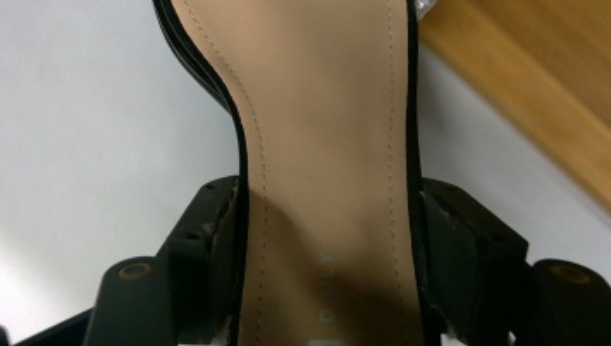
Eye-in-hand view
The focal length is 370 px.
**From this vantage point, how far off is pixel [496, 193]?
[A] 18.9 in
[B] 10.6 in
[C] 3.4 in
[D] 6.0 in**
[D] 6.0 in

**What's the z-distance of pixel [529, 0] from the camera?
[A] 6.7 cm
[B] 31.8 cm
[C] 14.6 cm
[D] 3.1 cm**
[C] 14.6 cm

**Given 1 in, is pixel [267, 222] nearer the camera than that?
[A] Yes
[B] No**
[B] No

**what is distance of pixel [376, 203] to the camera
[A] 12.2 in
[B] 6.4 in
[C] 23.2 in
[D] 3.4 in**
[D] 3.4 in

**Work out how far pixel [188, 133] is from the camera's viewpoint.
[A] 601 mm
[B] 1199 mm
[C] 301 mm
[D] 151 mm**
[D] 151 mm

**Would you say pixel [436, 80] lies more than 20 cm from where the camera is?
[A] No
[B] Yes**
[A] No

